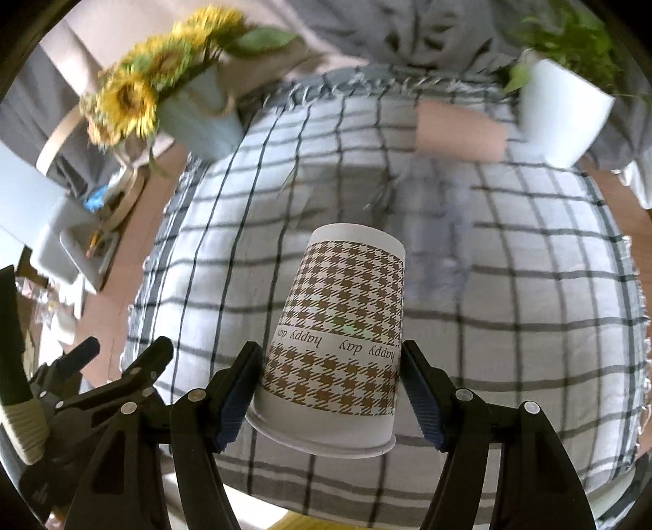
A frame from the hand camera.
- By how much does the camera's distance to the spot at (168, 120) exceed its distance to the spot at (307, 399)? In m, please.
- Roughly 0.168 m farther from the camera.
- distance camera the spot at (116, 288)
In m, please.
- Approximately 0.338 m.
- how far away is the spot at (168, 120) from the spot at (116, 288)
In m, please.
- About 0.305 m.
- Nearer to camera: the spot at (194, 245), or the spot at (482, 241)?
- The spot at (482, 241), I think.
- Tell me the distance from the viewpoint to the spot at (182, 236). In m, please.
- Depth: 0.314 m.
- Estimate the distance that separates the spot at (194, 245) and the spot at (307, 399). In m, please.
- roughly 0.289 m
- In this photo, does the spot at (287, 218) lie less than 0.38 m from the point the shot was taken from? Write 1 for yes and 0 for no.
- 1
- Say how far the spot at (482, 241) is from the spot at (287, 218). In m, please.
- About 0.210 m, straight-line.
